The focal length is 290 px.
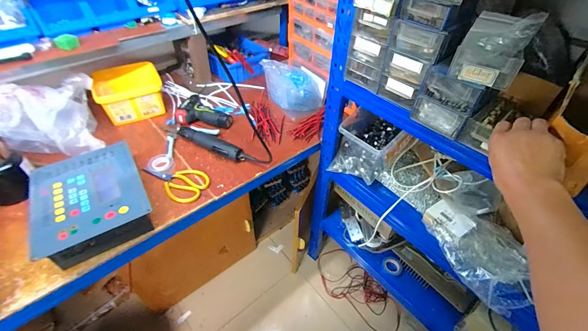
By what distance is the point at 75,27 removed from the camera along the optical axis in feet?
2.53

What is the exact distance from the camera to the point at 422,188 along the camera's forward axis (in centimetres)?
78.2

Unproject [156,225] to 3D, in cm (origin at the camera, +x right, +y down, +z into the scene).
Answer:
(-30.8, 13.5, 64.4)

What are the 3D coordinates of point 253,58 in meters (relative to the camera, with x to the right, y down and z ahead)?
(-0.154, -0.410, 1.103)

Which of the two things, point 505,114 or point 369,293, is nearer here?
point 505,114

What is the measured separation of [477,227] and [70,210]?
35.53 inches

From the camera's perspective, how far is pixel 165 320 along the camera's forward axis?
1132 millimetres

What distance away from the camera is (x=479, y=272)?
2.041 feet

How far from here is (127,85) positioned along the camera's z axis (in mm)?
872

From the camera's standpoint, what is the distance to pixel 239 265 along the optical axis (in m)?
1.28

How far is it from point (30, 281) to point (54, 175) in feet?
0.71

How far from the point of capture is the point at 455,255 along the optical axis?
2.207ft

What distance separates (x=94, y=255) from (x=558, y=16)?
1.11 meters

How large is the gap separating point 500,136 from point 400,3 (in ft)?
0.94

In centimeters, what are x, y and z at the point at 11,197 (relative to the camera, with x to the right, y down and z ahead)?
(-64.4, 7.3, 65.6)

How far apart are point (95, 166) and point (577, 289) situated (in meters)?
0.82

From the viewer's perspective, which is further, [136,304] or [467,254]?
[136,304]

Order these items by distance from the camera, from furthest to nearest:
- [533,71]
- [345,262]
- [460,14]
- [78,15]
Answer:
1. [345,262]
2. [78,15]
3. [533,71]
4. [460,14]

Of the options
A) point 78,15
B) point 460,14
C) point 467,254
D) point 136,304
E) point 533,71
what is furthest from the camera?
point 136,304

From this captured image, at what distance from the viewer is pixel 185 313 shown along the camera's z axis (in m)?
1.14

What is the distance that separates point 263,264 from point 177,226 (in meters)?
0.71

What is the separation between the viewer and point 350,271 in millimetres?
1302
